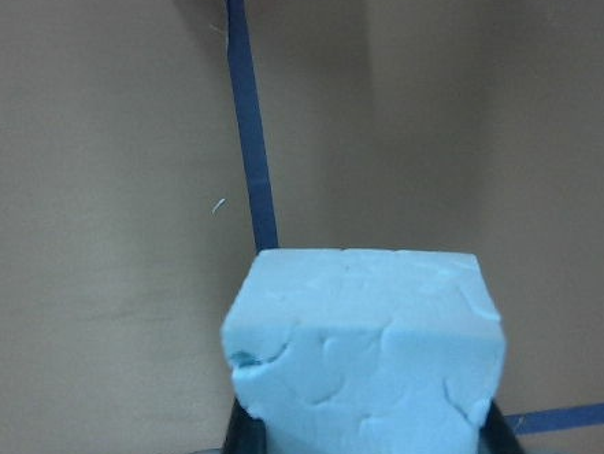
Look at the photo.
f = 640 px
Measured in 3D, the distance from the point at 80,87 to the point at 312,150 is 10.0 cm.
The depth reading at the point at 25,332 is 30.1 cm.
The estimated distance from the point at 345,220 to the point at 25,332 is 15.6 cm.
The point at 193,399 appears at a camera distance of 31.3 cm.
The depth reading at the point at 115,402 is 31.3 cm.
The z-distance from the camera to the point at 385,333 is 13.2 cm.
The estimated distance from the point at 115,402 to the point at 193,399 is 3.7 cm.
